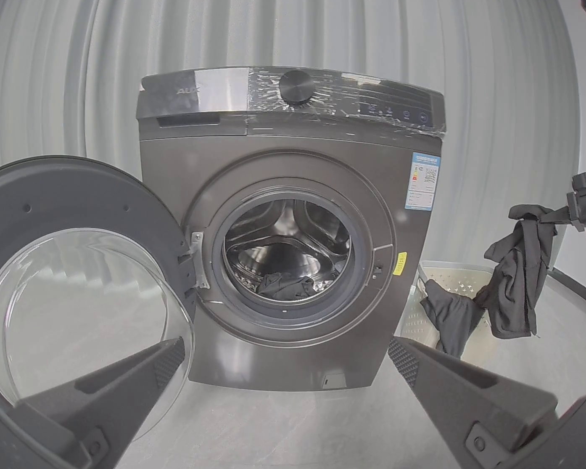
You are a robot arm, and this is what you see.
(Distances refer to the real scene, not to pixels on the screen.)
The Euclidean distance from pixel [119, 82] to pixel [438, 59] measures 145 centimeters.
In this photo, of pixel [438, 59] and pixel [150, 243], the one closer to the camera is pixel [150, 243].
As far as I can tell, pixel [119, 82] is 66 centimeters from the camera.
